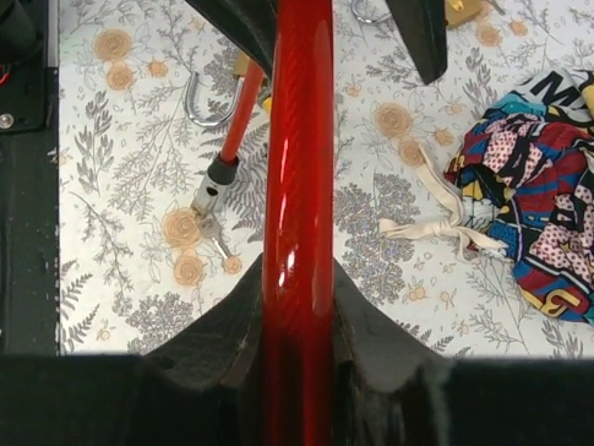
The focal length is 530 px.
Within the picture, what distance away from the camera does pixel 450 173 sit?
52.0cm

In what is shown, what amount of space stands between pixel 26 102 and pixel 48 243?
14.5cm

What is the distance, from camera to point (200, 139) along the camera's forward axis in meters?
0.52

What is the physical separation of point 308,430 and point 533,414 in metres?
0.06

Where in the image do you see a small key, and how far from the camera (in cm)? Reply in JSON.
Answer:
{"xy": [218, 233], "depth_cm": 49.9}

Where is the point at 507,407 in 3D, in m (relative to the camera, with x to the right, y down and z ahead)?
(0.013, 0.011, 0.033)

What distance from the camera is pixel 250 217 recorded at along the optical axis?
0.51 metres

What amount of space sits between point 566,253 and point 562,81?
19.3cm

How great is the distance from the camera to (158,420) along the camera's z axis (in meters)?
0.04

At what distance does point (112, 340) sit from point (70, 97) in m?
0.24

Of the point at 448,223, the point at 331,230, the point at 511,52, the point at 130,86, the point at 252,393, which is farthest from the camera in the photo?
the point at 511,52

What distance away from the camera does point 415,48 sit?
5.66 inches

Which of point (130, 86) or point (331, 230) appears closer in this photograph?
point (331, 230)

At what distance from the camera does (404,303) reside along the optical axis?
0.49m

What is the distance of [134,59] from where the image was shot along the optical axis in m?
0.55

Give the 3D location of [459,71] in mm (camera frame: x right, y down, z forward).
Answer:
(177, -165, 566)

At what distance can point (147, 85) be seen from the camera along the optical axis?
1.762ft

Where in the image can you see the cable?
[298, 123]

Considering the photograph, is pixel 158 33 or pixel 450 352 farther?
pixel 158 33
